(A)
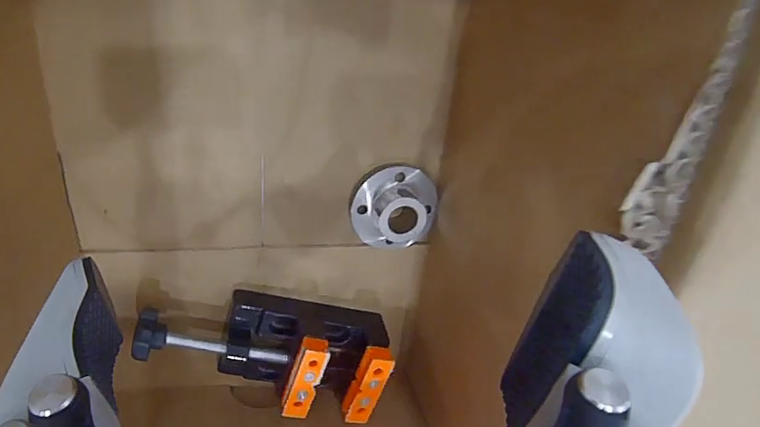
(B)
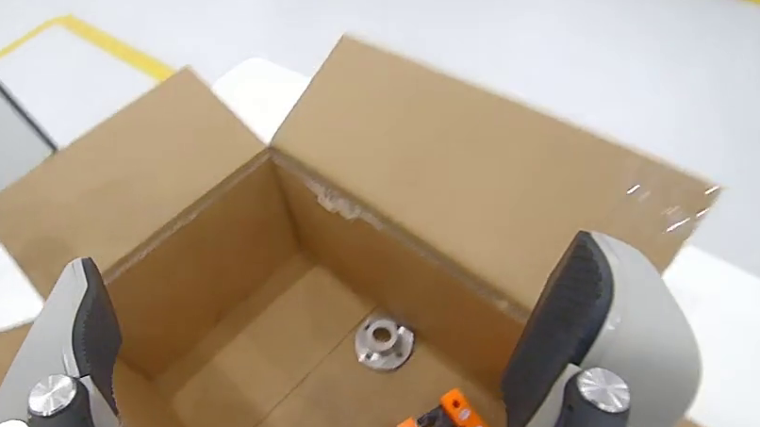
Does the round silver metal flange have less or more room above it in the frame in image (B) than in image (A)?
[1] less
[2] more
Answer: [2]
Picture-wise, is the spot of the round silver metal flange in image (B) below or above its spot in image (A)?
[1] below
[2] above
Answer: [1]
